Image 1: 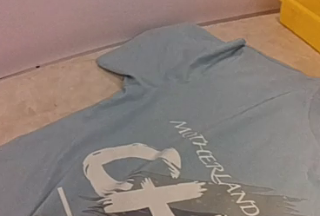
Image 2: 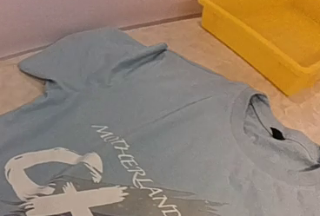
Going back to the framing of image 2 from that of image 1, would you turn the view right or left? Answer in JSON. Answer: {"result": "right"}
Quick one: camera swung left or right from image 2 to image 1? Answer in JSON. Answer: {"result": "left"}
